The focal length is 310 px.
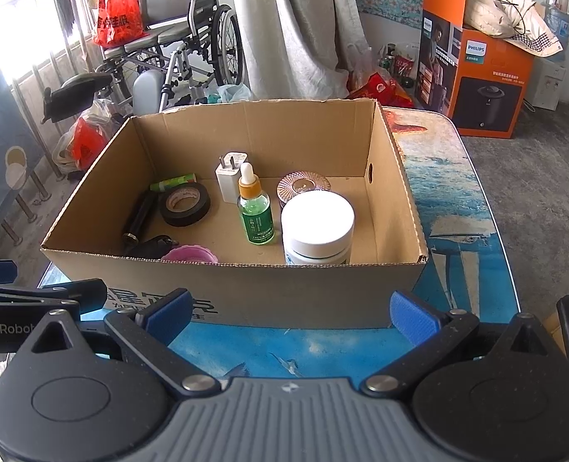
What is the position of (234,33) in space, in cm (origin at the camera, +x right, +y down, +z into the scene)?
(-27.4, -104.7, 141.8)

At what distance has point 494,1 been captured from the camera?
30.67 inches

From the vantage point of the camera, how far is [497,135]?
3.983ft

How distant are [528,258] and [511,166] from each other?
0.508 metres

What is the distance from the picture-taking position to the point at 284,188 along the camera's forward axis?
343 millimetres

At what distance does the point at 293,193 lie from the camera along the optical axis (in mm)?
338

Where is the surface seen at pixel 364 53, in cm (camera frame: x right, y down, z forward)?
(37.3, -83.5, 127.3)

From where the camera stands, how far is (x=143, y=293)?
25.2 cm

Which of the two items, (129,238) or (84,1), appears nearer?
(129,238)

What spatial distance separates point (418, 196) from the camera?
37.8cm

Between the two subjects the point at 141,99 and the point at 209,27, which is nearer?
the point at 141,99

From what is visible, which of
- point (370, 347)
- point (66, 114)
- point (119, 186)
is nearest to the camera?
point (370, 347)

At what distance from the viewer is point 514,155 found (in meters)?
1.147

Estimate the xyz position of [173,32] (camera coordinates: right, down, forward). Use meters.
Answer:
(-0.472, -0.825, 1.063)

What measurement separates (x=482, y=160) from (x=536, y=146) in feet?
1.530

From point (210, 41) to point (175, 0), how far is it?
0.410 meters

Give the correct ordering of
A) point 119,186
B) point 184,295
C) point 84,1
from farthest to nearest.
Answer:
point 84,1 → point 119,186 → point 184,295

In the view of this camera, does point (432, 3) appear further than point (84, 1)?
No

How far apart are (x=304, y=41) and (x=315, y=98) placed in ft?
0.885

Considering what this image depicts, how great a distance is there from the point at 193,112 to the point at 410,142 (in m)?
0.331

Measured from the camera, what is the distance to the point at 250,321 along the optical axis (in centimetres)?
27.3

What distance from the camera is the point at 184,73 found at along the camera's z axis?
3.617 feet

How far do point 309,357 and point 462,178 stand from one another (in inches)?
12.88
